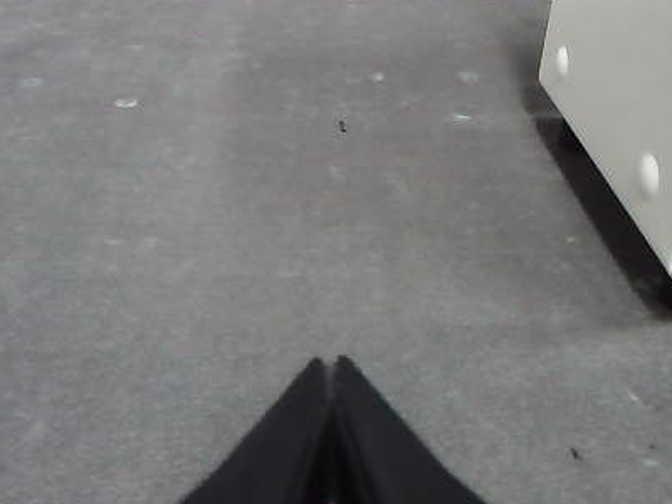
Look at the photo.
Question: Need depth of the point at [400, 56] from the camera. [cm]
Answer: Approximately 57.2 centimetres

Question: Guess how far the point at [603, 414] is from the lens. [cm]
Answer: Approximately 28.6 centimetres

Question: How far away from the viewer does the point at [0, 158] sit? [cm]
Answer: Approximately 43.3 centimetres

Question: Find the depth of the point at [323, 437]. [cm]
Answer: Approximately 10.7 centimetres

